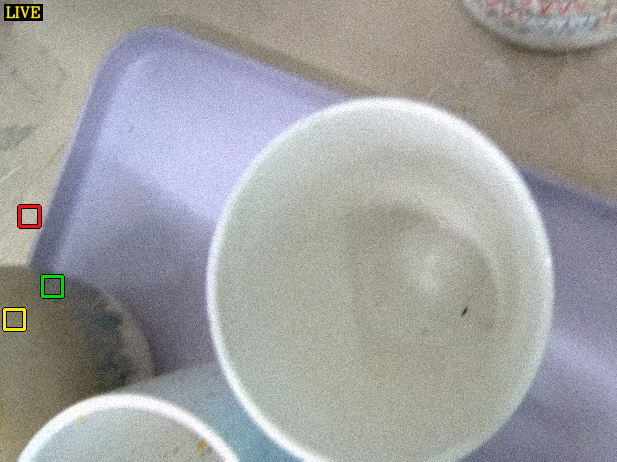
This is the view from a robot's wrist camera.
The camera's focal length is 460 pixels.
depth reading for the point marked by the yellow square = 182 millimeters
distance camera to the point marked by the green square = 204 millimeters
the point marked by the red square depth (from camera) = 287 millimeters
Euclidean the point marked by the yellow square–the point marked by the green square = 24 millimeters
